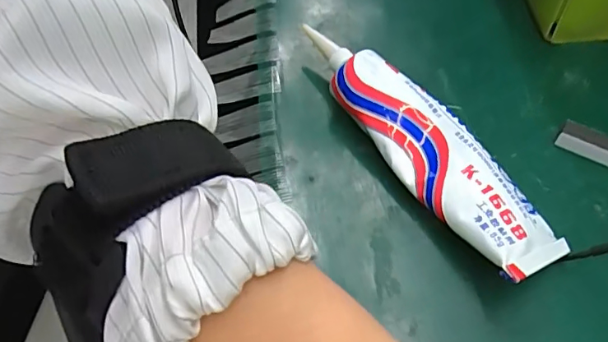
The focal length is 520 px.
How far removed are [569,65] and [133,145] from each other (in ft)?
0.847

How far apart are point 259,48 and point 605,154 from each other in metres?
0.200

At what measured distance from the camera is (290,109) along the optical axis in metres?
0.290

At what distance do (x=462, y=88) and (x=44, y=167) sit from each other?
23.0 cm

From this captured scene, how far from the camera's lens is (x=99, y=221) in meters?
0.131

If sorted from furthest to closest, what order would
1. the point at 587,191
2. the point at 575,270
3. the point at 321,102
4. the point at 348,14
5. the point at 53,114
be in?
the point at 348,14 → the point at 321,102 → the point at 587,191 → the point at 575,270 → the point at 53,114

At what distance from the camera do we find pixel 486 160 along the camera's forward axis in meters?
0.236

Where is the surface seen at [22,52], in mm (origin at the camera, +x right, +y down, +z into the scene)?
(-70, -30, 132)

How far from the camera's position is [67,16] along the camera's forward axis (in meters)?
0.139

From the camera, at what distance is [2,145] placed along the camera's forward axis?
14.0cm

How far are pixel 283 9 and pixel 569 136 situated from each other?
0.184 meters

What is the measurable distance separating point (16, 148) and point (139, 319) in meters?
0.058

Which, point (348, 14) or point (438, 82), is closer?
point (438, 82)

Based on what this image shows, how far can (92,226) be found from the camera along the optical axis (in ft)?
0.435

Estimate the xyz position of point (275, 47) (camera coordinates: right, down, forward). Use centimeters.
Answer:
(-1.7, -7.5, 31.4)

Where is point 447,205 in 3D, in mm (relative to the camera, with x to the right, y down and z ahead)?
(63, 15, 228)

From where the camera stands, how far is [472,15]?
321 mm

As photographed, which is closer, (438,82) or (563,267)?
(563,267)

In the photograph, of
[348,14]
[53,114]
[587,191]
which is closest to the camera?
[53,114]

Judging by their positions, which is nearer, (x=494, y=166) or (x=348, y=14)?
(x=494, y=166)

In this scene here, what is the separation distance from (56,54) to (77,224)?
0.147ft

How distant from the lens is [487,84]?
297mm

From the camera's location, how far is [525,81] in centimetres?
29.2
